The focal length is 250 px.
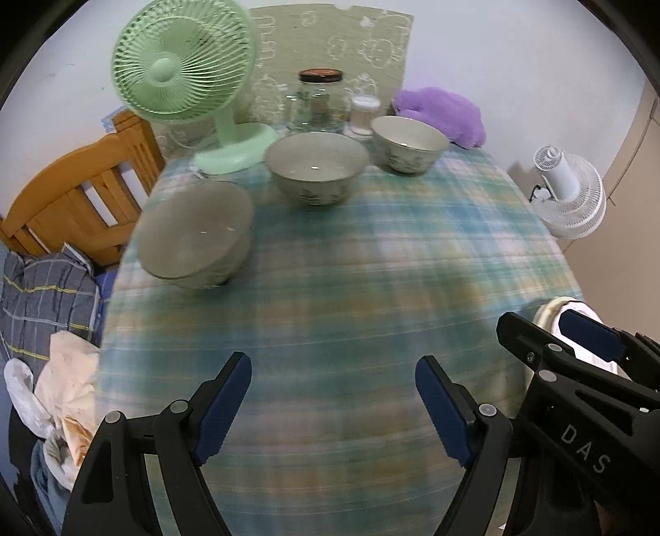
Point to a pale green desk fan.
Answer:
[186, 78]

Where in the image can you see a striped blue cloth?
(39,297)

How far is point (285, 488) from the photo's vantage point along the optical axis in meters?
0.162

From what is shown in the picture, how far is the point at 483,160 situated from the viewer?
0.433m

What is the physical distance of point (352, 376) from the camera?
0.709 feet

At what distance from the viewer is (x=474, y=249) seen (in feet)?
0.979

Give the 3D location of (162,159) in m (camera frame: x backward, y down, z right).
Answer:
(-0.450, -0.307, -0.408)

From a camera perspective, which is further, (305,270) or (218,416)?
(305,270)

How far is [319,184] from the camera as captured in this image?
24.8 centimetres

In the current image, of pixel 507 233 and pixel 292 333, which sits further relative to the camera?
pixel 507 233

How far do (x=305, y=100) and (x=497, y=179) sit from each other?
39.1cm

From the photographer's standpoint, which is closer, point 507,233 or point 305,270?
point 305,270

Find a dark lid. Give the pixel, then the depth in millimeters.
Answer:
(321, 76), 285 millimeters

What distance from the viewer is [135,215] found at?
53.7 centimetres

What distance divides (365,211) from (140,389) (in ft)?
1.127

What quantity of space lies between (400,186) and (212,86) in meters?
0.302

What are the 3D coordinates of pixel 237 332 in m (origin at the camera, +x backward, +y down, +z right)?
(-0.232, 0.044, -0.092)

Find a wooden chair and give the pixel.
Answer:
(78, 198)

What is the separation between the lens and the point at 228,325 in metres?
0.235

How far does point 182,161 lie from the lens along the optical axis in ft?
1.286

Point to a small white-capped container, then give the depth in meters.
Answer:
(363, 114), 0.397 meters
